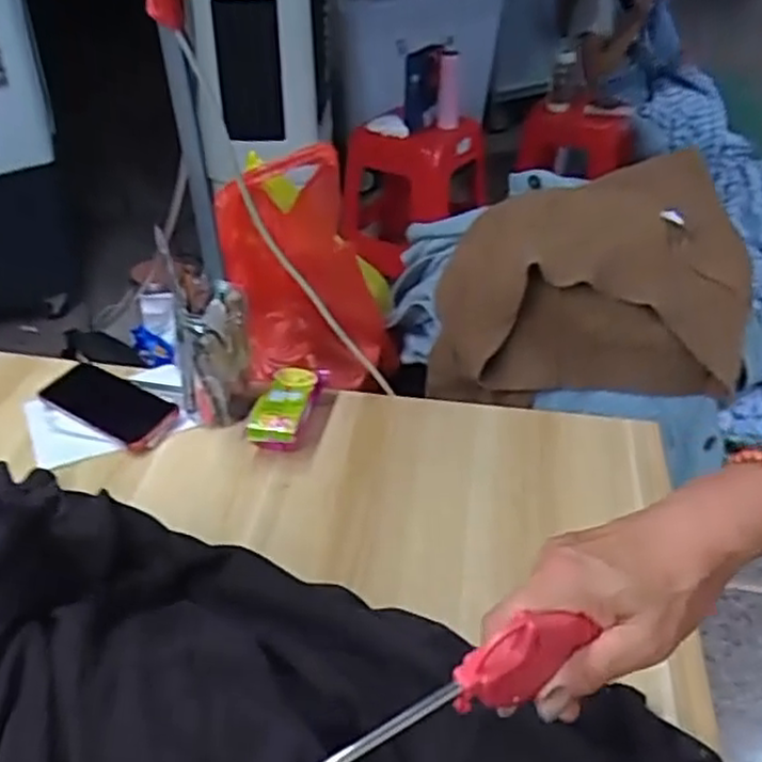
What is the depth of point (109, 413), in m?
0.889
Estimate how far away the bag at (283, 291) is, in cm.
103.0
